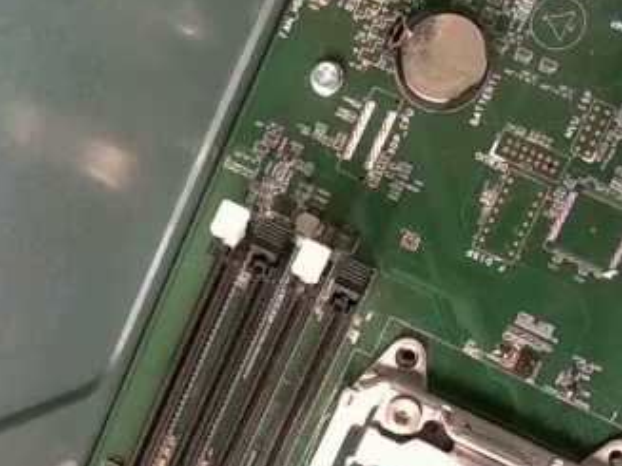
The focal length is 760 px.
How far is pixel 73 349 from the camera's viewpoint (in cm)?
15.8

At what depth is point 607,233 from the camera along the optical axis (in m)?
0.17

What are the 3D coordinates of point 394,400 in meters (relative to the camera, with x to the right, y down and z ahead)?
(0.019, 0.039, 0.172)

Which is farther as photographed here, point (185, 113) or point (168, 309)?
point (168, 309)

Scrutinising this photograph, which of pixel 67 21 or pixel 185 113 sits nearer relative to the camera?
pixel 67 21

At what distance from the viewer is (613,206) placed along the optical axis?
6.82 inches

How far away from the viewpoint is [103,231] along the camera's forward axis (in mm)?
149

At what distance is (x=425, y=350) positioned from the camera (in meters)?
0.18

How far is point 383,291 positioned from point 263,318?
0.097 feet

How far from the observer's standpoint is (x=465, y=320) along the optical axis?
177mm

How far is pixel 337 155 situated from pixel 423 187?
0.071 ft

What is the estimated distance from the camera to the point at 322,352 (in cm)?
17.9

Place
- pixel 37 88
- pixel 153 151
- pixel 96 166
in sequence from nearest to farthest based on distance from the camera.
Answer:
1. pixel 37 88
2. pixel 96 166
3. pixel 153 151

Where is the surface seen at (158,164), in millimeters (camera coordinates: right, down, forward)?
(-32, -14, 162)

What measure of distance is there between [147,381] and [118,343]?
0.55 inches

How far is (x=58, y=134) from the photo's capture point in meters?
0.12

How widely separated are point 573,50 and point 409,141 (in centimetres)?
4.2

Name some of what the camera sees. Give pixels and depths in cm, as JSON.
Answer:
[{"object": "cpu cover", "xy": [491, 451], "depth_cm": 16.9}, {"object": "round coin battery", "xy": [440, 59], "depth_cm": 17.5}, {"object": "green motherboard", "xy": [607, 221], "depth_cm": 17.3}]
